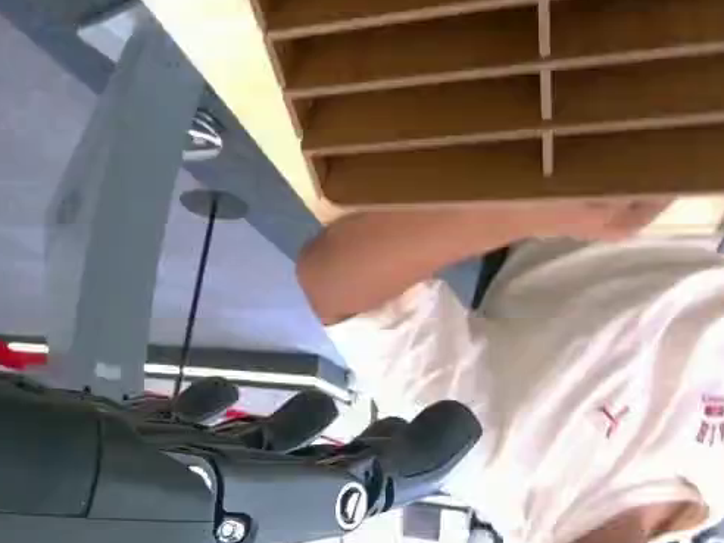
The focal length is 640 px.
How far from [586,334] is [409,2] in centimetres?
59.3

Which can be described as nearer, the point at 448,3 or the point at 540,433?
the point at 448,3

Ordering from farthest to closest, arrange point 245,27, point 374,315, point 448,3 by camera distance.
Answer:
1. point 374,315
2. point 245,27
3. point 448,3

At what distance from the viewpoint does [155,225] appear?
145.0 centimetres

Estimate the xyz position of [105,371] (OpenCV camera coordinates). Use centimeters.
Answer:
(-53.4, 20.8, 126.9)

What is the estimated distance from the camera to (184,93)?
1541mm

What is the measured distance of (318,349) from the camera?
569.4 cm

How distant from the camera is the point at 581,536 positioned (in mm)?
793

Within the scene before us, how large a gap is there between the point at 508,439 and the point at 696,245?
1.034ft

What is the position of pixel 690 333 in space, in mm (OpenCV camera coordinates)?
(381, 73, 792)

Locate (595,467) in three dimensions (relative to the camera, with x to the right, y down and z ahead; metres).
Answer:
(0.264, 0.225, 0.762)

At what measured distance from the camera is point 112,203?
1.341 metres

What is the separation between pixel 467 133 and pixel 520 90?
0.026 meters

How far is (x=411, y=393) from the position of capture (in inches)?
27.67

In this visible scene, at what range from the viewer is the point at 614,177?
0.858ft

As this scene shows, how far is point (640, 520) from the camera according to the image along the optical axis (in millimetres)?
816

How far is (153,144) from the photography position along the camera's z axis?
1459 mm

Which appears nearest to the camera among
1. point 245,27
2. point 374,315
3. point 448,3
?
point 448,3

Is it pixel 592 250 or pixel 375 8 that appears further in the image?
pixel 592 250

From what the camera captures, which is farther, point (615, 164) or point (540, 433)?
point (540, 433)

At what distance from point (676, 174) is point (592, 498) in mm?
615

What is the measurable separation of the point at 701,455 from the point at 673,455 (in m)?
0.050

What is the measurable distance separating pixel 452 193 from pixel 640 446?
24.35 inches
